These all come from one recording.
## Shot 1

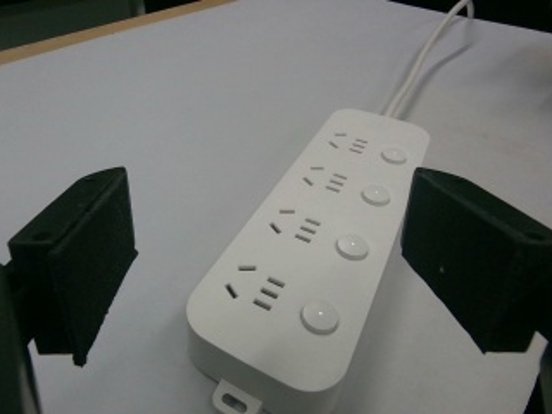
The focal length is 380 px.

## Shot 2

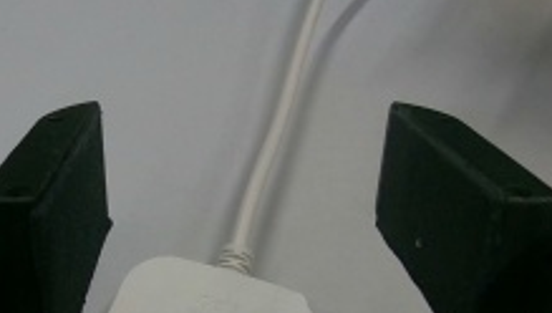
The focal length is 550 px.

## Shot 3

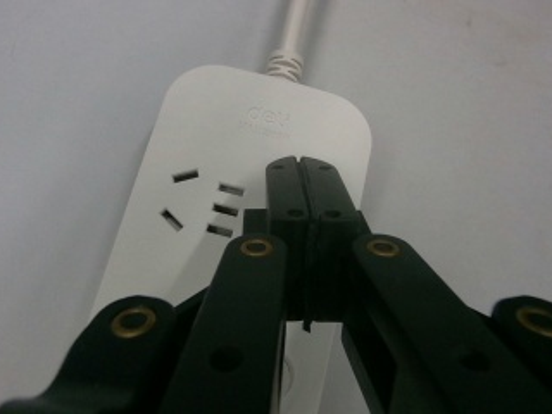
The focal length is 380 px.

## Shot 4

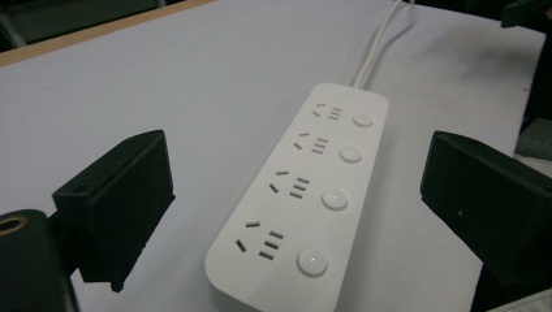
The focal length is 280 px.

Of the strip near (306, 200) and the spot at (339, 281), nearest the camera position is the spot at (339, 281).
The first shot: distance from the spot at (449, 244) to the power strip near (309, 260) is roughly 8.6cm
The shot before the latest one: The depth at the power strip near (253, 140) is 11.8cm.
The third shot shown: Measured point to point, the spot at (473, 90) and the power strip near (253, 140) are 10.6cm apart.
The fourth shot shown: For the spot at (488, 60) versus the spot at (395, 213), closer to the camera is the spot at (395, 213).
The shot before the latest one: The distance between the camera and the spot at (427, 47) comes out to 16.4cm.
